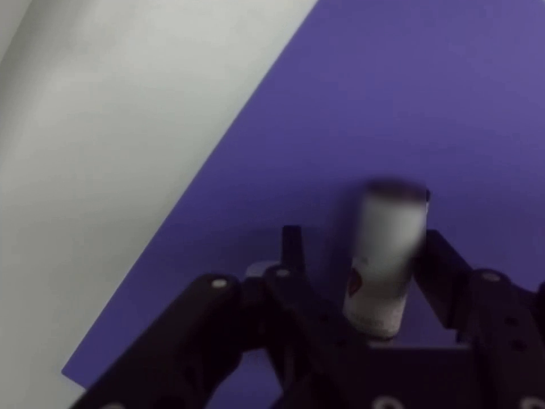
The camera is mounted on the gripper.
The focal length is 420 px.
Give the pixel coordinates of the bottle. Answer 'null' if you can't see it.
column 383, row 272
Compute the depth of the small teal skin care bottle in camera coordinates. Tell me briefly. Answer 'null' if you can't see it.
null
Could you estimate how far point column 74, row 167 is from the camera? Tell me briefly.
Its depth is about 7.6 in.
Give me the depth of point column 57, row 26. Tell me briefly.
It's about 7.0 in away.
